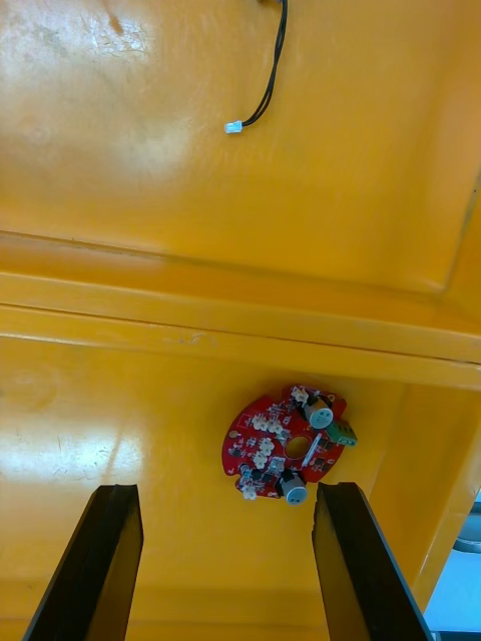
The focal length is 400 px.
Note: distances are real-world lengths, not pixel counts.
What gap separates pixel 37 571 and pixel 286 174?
1.107 ft

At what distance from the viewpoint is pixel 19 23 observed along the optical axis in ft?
0.626

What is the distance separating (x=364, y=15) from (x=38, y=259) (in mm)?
208

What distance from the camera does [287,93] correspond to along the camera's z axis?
0.211 metres

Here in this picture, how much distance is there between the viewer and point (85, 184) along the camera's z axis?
0.712ft

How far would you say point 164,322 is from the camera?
178mm

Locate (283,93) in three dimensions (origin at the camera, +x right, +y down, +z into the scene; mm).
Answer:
(28, -117, 211)

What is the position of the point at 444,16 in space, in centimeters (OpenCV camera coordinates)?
(11.3, -15.6, 20.6)

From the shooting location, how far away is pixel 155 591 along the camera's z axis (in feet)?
1.028

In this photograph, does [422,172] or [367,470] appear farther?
[367,470]

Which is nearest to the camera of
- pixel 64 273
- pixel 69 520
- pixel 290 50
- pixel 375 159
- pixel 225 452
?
pixel 64 273

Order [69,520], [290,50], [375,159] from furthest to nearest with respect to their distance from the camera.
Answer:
1. [69,520]
2. [375,159]
3. [290,50]

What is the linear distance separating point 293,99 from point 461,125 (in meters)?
0.100

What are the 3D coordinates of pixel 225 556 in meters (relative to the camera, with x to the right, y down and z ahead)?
(-0.004, 0.194, 0.308)

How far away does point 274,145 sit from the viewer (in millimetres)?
219

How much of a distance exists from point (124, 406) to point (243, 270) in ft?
0.390

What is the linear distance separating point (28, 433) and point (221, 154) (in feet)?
0.710

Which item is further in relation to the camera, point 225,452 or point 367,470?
point 367,470

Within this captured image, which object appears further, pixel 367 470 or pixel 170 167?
pixel 367 470

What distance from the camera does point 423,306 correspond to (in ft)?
0.743

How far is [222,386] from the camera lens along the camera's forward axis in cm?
26.2

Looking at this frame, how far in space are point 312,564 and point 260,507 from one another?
0.077 m

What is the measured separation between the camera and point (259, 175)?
8.80 inches
